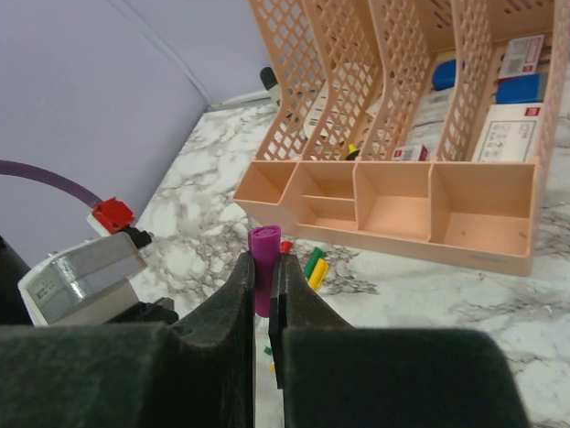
From the camera's point of view, which is nearer: the peach organiser at (385, 214) or the purple cap at (263, 241)? Return JSON.
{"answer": "purple cap"}
Say how far the spot at pixel (150, 115) is from the purple cap at (263, 241). I need it in inches. Return JSON.
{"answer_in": 29.1}
Please estimate how far the peach organiser at (385, 214) lies from the spot at pixel (44, 121). I need it in inches. Return JSON.
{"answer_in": 23.9}
Farther one, the spot at pixel (150, 115) or the spot at pixel (366, 80)? Return JSON.
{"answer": "spot at pixel (150, 115)"}
Estimate depth: the spot at pixel (504, 237). I need it in inches. Return JSON.
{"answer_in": 13.7}
Please compare the spot at pixel (225, 137) and the spot at pixel (145, 277) and say which is nearer to the camera. Return JSON.
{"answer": "spot at pixel (145, 277)"}
